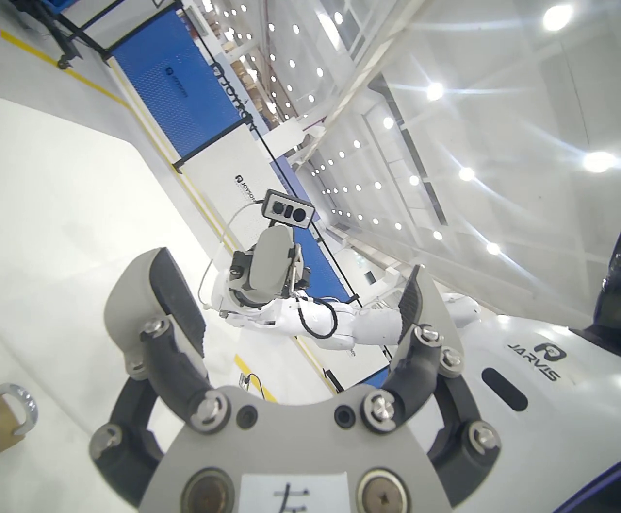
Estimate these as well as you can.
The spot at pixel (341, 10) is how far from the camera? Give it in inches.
~221.1 inches

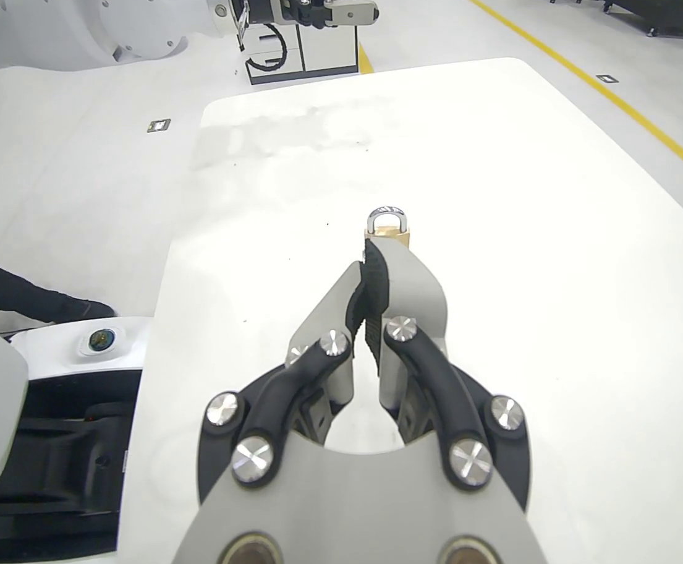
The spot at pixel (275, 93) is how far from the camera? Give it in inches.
~20.1 inches

